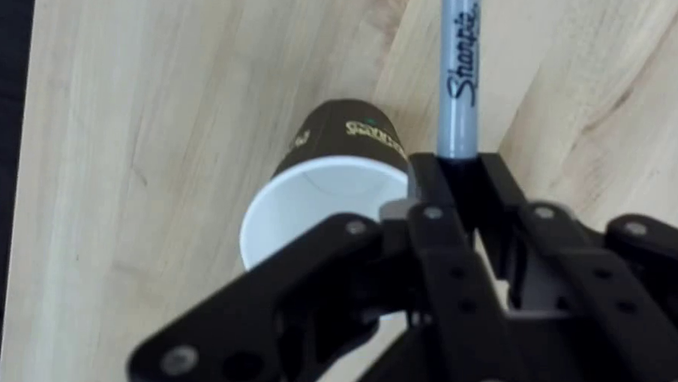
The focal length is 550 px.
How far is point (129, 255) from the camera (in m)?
0.375
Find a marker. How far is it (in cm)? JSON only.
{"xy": [460, 15], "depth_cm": 15.7}
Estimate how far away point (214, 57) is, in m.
0.317
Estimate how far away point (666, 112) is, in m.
0.329
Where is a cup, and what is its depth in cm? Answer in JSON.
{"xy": [352, 127], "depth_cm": 27.6}
